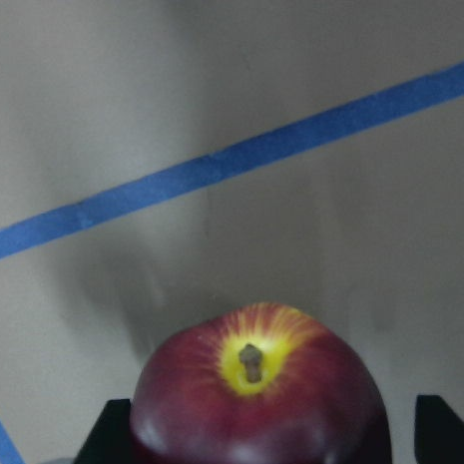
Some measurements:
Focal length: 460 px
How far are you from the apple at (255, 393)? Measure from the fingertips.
3.8 cm
